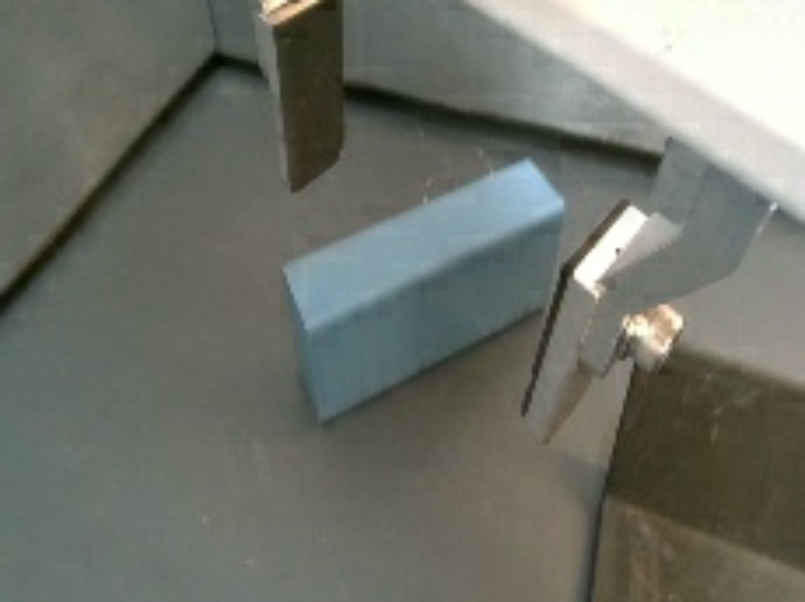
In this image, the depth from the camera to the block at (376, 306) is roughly 7.1 in.
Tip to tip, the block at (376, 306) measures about 3.9 in.
